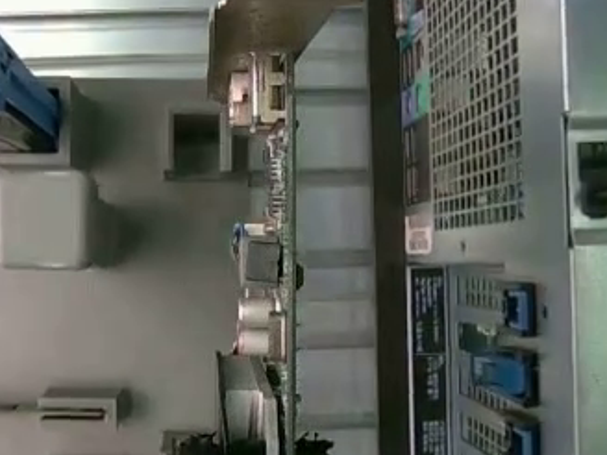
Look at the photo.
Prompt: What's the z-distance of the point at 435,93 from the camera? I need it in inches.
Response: 12.0 in, roughly.

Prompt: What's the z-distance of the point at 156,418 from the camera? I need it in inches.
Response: 13.4 in, roughly.

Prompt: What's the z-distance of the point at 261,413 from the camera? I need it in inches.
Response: 5.6 in, roughly.

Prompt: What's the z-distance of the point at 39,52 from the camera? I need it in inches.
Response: 13.7 in, roughly.

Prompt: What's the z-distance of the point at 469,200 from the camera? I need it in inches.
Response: 10.7 in, roughly.

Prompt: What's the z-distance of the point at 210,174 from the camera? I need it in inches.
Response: 13.0 in, roughly.

